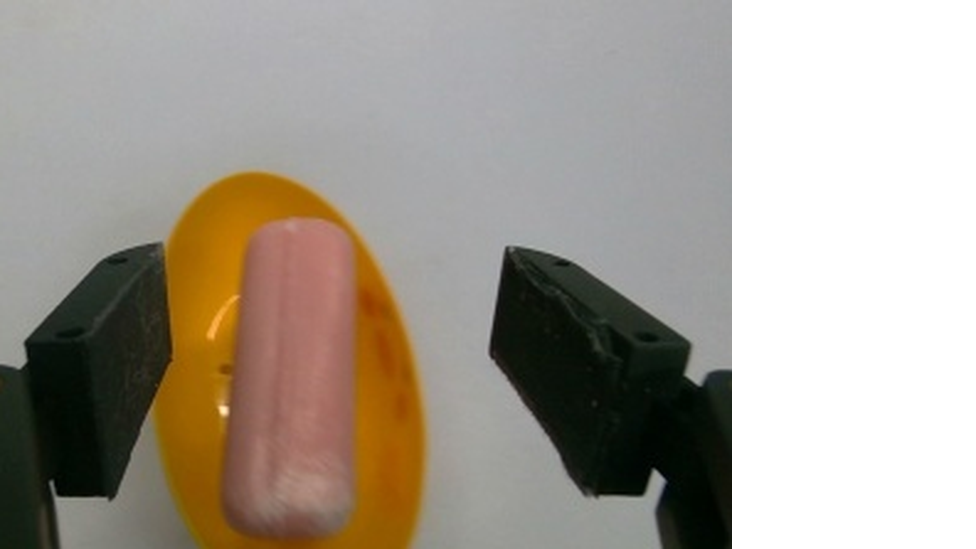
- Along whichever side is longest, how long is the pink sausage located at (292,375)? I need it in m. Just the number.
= 0.071
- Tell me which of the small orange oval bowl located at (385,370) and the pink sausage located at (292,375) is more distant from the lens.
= small orange oval bowl
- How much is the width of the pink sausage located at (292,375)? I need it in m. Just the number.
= 0.026
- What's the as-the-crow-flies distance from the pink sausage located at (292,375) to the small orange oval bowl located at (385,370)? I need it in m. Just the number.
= 0.053
